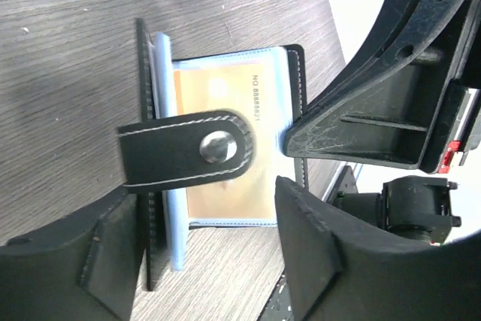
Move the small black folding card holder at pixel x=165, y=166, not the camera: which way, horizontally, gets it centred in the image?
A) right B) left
A
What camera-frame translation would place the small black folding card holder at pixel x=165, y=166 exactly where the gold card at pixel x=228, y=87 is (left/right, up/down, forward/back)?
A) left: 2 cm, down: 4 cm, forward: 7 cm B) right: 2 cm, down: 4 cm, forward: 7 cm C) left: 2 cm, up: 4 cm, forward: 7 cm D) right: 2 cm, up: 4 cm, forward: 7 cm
D
